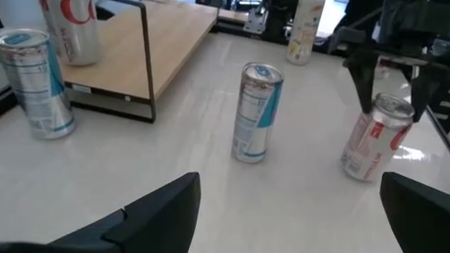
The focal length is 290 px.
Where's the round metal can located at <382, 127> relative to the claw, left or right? Right for the round metal can located at <382, 127>.
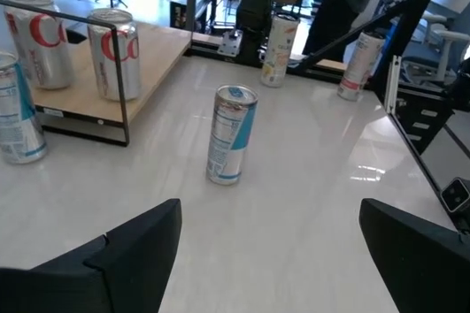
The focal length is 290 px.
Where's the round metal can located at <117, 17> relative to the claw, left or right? Left for the round metal can located at <117, 17>.
